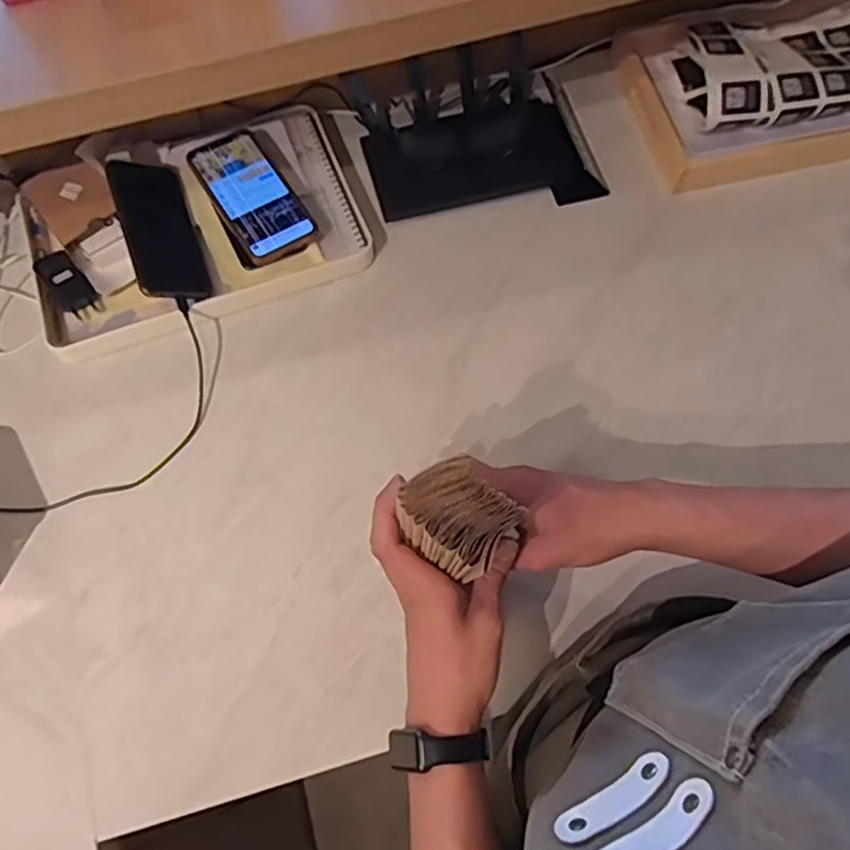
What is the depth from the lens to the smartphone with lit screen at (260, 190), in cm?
67.8
